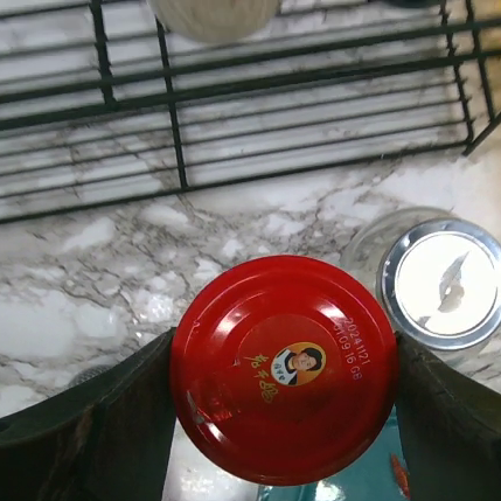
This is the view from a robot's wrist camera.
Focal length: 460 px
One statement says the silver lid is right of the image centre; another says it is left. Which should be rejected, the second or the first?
the second
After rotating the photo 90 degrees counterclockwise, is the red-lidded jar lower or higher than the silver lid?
lower
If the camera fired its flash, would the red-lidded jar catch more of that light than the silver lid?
yes
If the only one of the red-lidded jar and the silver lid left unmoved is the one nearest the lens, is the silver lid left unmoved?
no
